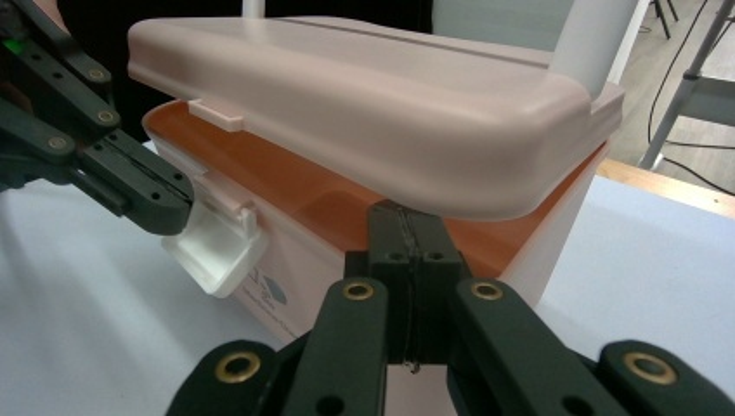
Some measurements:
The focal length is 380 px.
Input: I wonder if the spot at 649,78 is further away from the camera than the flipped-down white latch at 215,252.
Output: Yes
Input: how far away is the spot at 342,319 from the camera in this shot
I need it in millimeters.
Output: The camera is 63 millimeters from the spot at 342,319.
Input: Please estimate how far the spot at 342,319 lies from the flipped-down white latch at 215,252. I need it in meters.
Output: That's roughly 0.105 meters.
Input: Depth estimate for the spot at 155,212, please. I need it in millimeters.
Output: It's 136 millimeters away.
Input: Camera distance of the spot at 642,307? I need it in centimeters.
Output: Roughly 25.2 centimeters.
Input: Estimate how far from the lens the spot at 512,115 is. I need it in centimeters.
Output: It's 7.1 centimeters away.
